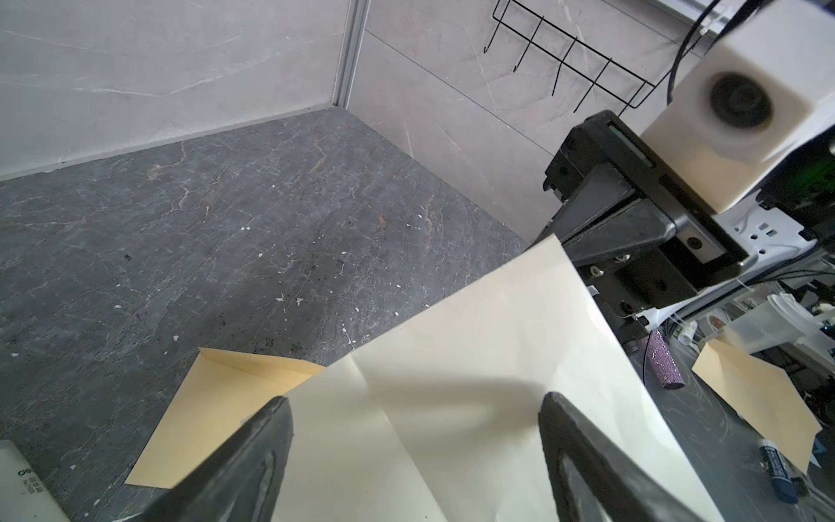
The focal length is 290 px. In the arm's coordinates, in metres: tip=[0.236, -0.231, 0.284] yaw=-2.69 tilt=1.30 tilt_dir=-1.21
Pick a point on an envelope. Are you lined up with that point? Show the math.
Envelope: at (230, 383)
Going straight down, the gripper lands at: (408, 422)
Gap right in the image ≈ -0.116 m
Gap up in the image ≈ 0.103 m
Image right, in the arm's axes = (cos(yaw), sin(yaw)) = (cos(-2.69), sin(-2.69)) = (-0.900, -0.436)
Image up, in the arm's axes = (-sin(yaw), cos(yaw)) = (0.436, -0.900)
Move = gap right × image right + gap up × image up = -0.116 × (-0.900, -0.436) + 0.103 × (0.436, -0.900) = (0.149, -0.042) m
New position = tip + move = (0.236, -0.231) + (0.149, -0.042) = (0.385, -0.273) m
Length of the move = √(0.149² + (-0.042)²) = 0.155 m
Lined up (within 0.02 m)? 0.155 ≥ 0.02, so no
